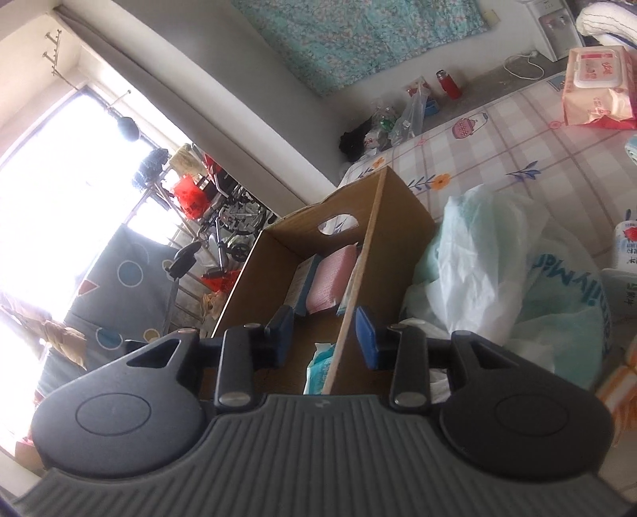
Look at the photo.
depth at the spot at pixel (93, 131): 2491 mm
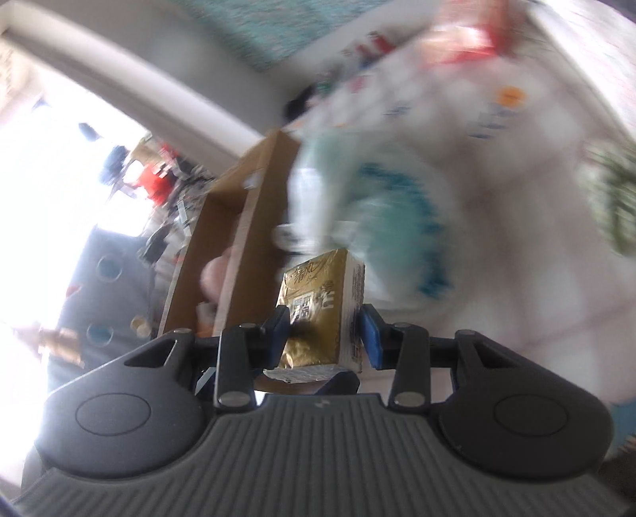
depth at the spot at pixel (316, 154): 296 mm
